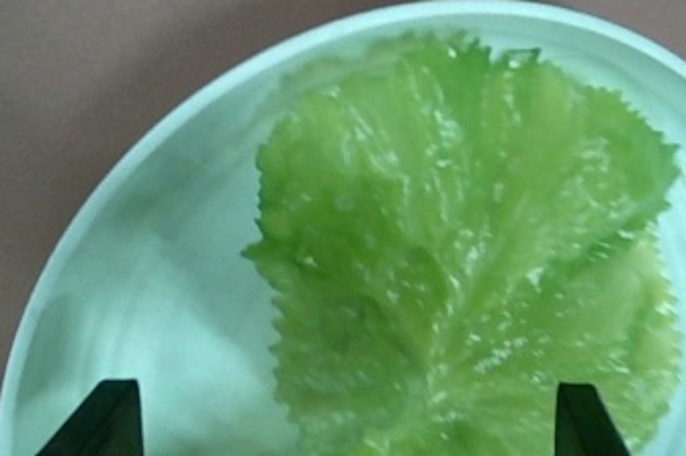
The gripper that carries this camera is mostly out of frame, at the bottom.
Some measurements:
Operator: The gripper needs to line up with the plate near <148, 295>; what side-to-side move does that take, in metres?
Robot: left by 0.044 m
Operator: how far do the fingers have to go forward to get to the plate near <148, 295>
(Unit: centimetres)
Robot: 1.0 cm
